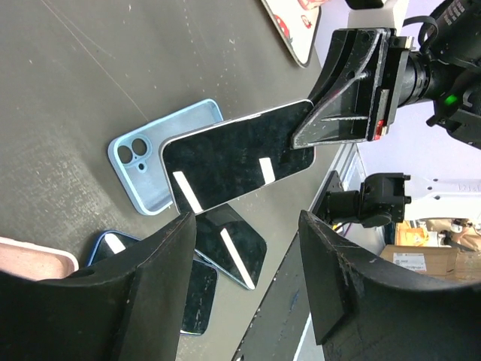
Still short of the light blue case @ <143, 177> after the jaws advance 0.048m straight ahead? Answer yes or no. yes
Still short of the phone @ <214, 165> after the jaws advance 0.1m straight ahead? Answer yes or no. no
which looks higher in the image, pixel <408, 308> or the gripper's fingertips the gripper's fingertips
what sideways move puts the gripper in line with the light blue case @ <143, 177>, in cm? 9.5cm left
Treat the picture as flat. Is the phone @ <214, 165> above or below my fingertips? above
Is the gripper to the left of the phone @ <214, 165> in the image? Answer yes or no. no
